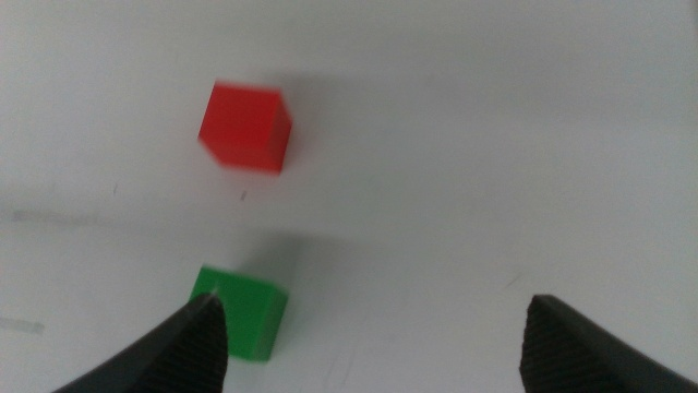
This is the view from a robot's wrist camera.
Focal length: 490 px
The gripper needs to line up with the red cube at pixel (245, 127); what side-to-side move does that take?
Measured left/right from the fingertips, the red cube at pixel (245, 127) sits 0.077 meters to the left.
Align with the green cube at pixel (242, 314): left or right?
To grasp the green cube at pixel (242, 314), the jaws have to slide left.
how far ahead along the gripper direction is the green cube at pixel (242, 314)
Depth-wise, along the approach, the green cube at pixel (242, 314) lies in front of the fingers by 0.155 meters.
